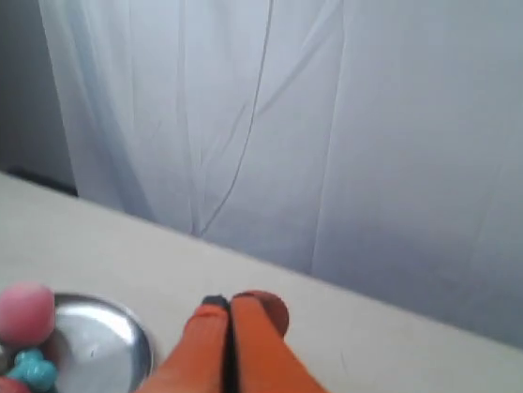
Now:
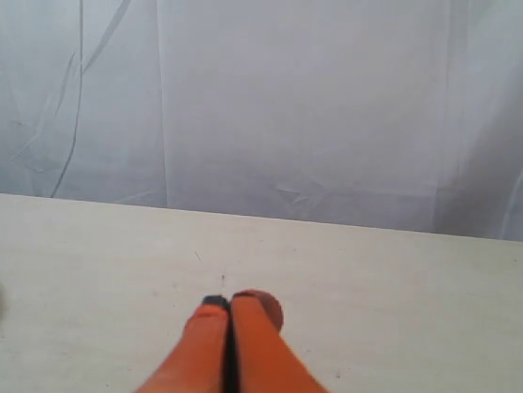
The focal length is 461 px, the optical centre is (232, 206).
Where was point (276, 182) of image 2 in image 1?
[437, 262]
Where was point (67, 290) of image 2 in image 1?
hidden
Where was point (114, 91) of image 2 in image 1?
[281, 142]
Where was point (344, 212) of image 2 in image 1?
[514, 312]
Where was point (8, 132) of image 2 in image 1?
[178, 161]
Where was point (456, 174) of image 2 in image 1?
out of view
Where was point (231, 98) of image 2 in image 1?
[402, 170]
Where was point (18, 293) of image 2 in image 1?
hidden
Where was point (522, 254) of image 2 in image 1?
out of view
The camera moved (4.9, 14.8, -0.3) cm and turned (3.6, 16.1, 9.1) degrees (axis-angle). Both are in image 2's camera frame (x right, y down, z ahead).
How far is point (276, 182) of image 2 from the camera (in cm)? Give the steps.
In image 1: (437, 262)
Lens distortion: small
Without the rotation = (437, 262) rotated by (-3.6, -16.1, -9.1) degrees = (305, 265)
Parallax in y = 265 - 182 = 83 px
Pixels from centre = 265 - 206 = 59 px
Depth = (focal length · move down - pixels from centre · move ahead) / parallax = (461 · 14.8 - 59 · (-0.3)) / 83 = (6822.8 - (-17.7)) / 83 = 6840.5 / 83 = 82.4 cm
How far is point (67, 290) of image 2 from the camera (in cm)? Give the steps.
In image 1: hidden, so can't triangulate
Depth ≈ 51.8 cm
